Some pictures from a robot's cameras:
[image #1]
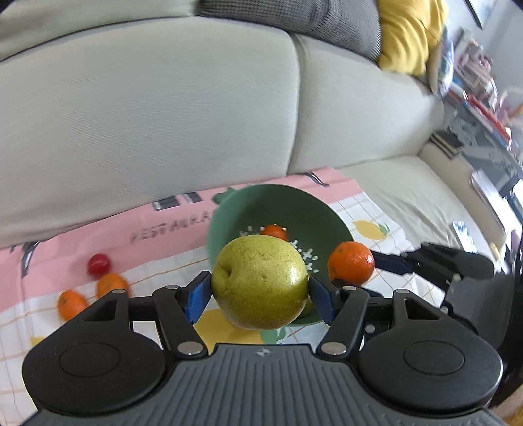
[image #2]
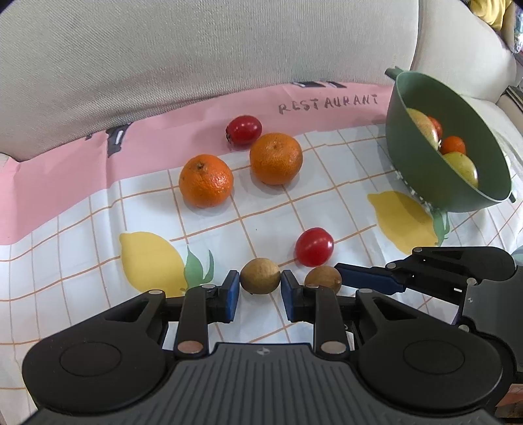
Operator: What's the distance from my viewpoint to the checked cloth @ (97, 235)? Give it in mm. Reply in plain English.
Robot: The checked cloth @ (97, 235) sits about 181 millimetres away.
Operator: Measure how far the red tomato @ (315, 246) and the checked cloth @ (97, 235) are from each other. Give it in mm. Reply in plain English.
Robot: It's about 188 millimetres.
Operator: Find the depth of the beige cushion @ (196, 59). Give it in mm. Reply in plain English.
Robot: 246 millimetres or so.
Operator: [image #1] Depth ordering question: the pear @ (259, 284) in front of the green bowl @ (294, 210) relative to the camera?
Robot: yes
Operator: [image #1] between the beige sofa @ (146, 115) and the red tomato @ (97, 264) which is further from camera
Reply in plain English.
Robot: I think the beige sofa.
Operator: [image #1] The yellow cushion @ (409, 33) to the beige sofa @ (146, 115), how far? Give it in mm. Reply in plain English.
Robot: My estimate is 737 millimetres.
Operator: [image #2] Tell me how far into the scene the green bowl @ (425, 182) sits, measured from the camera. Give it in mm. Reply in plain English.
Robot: I'd say 209 millimetres.
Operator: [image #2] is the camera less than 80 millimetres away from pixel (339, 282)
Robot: no
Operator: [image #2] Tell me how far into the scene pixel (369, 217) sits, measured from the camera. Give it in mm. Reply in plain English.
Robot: About 222 millimetres.
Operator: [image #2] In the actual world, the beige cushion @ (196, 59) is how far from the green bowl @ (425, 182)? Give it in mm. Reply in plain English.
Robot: Straight line: 298 millimetres.
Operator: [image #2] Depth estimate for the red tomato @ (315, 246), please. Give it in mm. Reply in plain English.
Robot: Somewhere near 184 millimetres.
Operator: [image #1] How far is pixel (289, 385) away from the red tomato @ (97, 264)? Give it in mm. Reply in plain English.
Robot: Somewhere around 310 millimetres.
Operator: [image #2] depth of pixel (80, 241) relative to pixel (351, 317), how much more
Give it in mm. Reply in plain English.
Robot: By about 87 millimetres.
